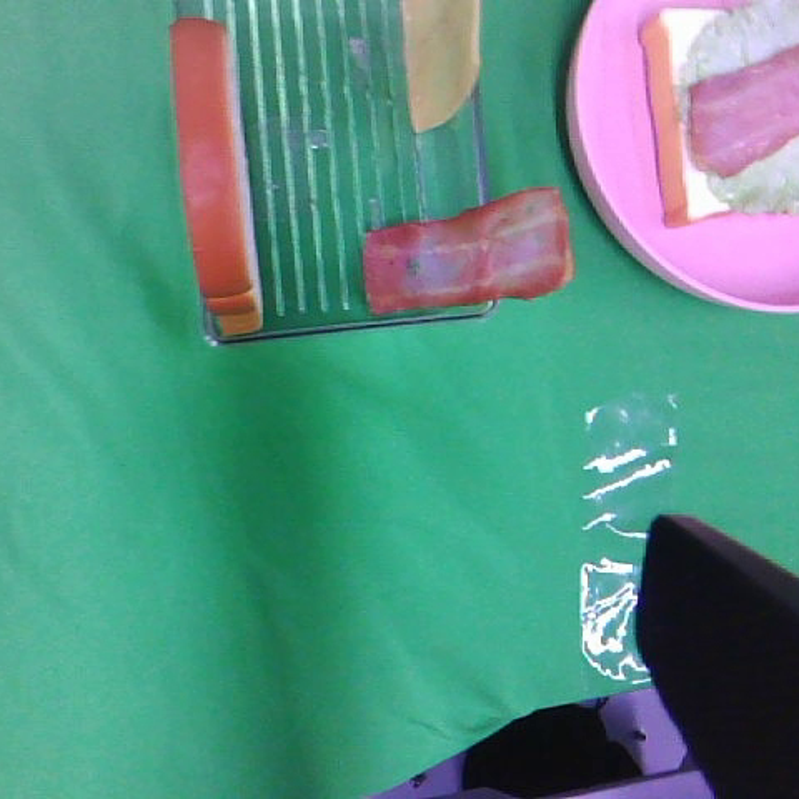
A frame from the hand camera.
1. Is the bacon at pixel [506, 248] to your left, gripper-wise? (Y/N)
N
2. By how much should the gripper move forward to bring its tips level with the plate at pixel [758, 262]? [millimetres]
It's 313 mm.
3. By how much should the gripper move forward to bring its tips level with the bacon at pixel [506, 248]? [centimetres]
Roughly 24.1 cm.
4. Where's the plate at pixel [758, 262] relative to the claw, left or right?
I'd say right.
